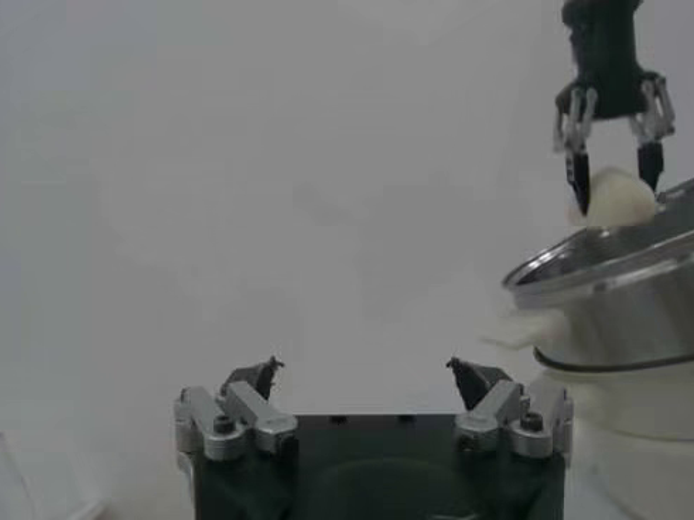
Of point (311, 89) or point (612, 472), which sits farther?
point (311, 89)

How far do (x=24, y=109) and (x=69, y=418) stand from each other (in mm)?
428

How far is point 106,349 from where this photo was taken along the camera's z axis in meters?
0.64

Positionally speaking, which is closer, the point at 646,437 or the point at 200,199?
the point at 646,437

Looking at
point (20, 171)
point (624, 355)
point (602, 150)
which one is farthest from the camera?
point (602, 150)

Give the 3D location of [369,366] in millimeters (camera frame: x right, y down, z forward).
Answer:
(33, 156, 679)

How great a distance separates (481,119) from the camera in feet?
2.30

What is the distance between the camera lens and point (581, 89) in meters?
0.41

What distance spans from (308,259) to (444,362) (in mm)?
251

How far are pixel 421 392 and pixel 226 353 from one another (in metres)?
0.29

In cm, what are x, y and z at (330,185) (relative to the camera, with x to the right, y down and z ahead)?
(-2.4, -10.6, 66.9)

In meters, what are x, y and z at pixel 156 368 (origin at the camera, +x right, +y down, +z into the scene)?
(-0.270, 0.153, 0.651)

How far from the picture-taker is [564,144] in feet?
1.36

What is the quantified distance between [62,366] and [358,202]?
0.47m

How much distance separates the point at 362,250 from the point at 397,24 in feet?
1.10

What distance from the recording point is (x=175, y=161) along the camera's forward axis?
644mm

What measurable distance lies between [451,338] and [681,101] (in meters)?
0.51

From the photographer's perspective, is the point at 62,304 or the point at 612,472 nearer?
the point at 612,472

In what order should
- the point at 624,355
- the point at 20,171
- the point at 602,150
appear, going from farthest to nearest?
the point at 602,150, the point at 20,171, the point at 624,355

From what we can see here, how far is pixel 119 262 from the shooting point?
2.099ft

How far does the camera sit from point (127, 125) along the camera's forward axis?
2.080 ft

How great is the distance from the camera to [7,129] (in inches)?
24.20

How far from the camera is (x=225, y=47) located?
2.126 ft
